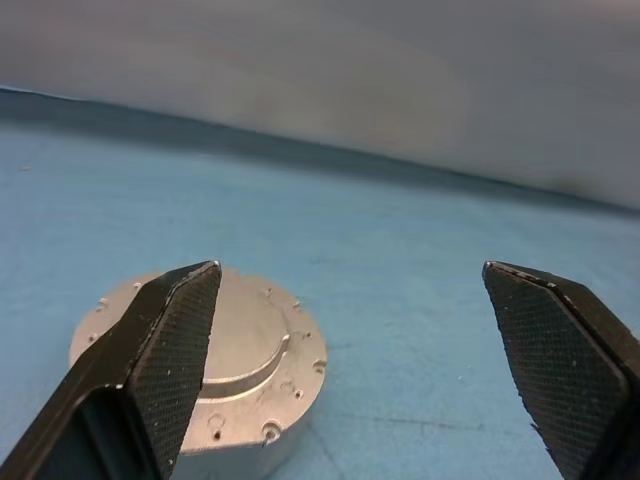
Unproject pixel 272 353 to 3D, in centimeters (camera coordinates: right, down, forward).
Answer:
(-2.1, 5.0, 17.6)

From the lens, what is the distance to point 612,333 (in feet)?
0.216

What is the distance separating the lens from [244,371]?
16.1cm

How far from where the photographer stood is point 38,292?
0.258 meters

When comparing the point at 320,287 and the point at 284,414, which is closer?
the point at 284,414

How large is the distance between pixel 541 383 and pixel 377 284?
0.917 feet

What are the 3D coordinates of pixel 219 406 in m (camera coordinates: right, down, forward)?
(-0.040, 0.065, 0.154)

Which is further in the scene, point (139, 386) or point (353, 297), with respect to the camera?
point (353, 297)

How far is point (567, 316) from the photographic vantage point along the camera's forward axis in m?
0.071

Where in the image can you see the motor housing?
(215, 370)

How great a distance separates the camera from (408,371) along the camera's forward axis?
0.273m

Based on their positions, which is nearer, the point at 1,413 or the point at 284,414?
the point at 284,414

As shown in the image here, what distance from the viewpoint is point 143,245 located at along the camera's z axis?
12.93 inches

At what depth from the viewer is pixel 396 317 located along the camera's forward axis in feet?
1.058

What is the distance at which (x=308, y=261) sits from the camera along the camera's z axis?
1.195 ft

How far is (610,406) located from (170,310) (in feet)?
0.246

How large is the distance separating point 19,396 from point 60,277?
0.100m
